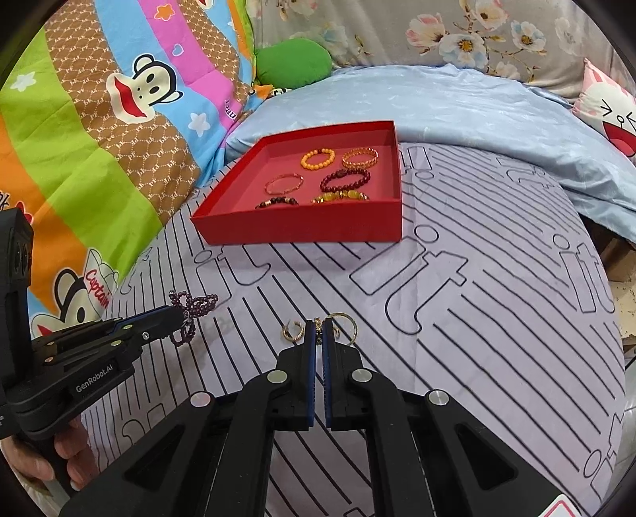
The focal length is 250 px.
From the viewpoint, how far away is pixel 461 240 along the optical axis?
21.5cm

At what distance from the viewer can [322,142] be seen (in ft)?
1.286

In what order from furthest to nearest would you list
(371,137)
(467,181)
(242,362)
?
(371,137), (467,181), (242,362)

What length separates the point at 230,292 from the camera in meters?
0.242

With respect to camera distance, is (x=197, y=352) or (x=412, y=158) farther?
(x=412, y=158)

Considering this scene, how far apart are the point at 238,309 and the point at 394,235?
164 millimetres

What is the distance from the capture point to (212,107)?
0.458m

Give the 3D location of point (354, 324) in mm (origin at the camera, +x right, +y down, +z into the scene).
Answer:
(28, 45, 190)

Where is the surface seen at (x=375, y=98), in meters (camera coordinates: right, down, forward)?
(0.139, -0.416, 0.491)

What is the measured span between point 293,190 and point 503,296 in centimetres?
29.0

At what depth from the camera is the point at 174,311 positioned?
156 millimetres

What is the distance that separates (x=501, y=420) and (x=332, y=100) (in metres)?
0.687

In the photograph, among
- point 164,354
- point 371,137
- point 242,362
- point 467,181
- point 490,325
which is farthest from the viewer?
point 371,137

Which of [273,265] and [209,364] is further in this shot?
[273,265]

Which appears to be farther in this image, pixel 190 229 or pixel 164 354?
pixel 190 229

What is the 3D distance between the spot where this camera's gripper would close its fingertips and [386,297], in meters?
0.089

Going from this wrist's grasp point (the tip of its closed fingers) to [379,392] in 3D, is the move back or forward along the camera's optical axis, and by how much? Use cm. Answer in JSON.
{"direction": "back", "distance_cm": 6.2}

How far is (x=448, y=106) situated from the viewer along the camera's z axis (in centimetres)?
39.9

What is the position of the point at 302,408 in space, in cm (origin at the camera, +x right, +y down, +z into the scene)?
(-0.5, 4.3, 6.7)

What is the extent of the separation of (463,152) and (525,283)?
25.6 centimetres

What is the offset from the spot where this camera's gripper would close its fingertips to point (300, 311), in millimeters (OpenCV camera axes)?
(-17, 1, 81)

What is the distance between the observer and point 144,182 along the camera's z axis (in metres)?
0.358

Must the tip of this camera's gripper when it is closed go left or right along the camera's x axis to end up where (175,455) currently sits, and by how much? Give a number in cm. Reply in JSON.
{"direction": "left", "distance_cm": 3.7}

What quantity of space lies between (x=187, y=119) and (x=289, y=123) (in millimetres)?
226

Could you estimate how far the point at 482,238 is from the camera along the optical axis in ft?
0.686

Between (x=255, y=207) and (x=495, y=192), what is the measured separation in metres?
0.329

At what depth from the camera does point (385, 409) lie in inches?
2.39
